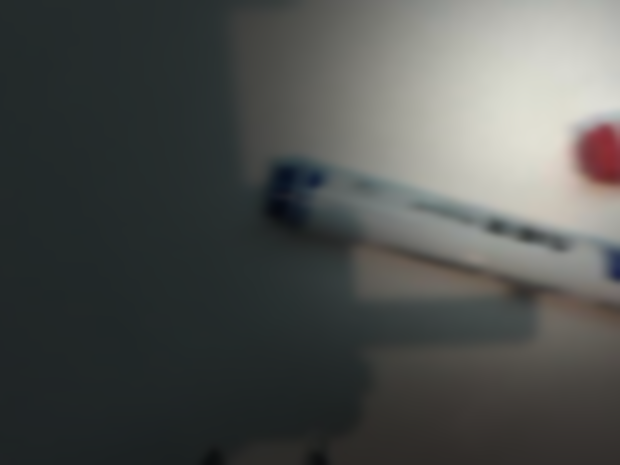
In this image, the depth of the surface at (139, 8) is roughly 16.3 centimetres.
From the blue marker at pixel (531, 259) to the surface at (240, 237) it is 6.9 centimetres.
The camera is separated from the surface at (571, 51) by 17.1 centimetres.
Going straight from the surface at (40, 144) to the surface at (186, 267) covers 4.4 centimetres.
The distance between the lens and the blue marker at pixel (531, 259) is 16.6 centimetres.
